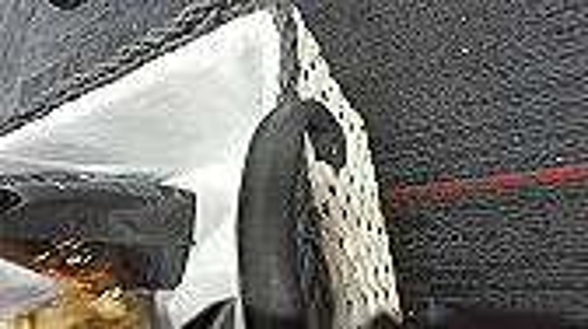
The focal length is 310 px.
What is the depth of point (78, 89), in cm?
21.7
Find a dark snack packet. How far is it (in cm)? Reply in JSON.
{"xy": [96, 229], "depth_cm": 21.7}
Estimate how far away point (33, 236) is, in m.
0.180
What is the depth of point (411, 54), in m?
0.288
